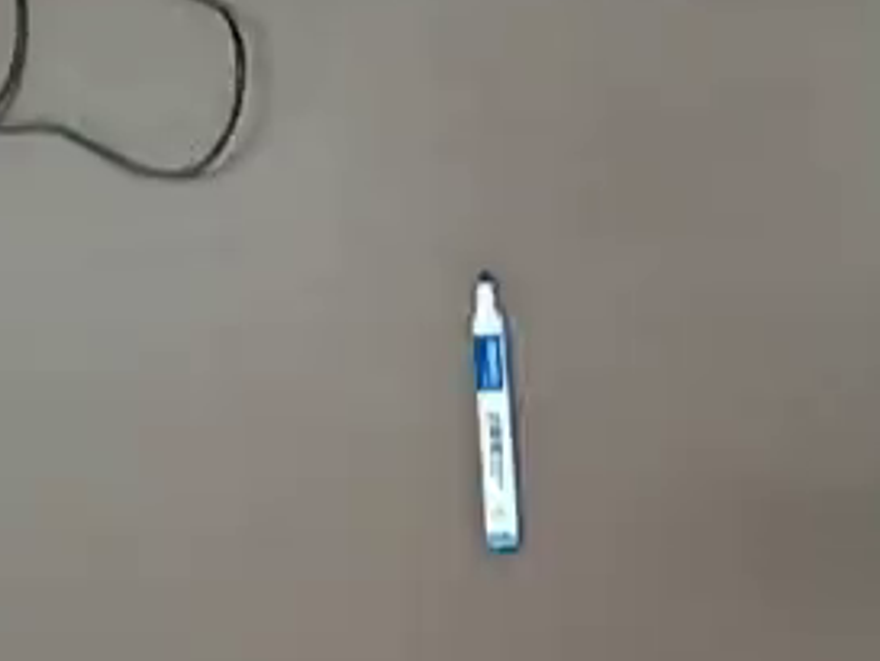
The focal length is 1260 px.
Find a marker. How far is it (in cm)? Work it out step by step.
Location: (494, 420)
Edges: (487, 275), (503, 552)
Span in the image = sqrt((503 - 487)**2 + (552 - 275)**2) = 277 px
Physical span ~ 13.4 cm
Distance = focal length * physical span / span in the image = 1260 * 13.4 / 277 = 61.0 cm
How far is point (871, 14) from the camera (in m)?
0.576
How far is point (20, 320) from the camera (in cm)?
63.5
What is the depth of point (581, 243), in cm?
60.1
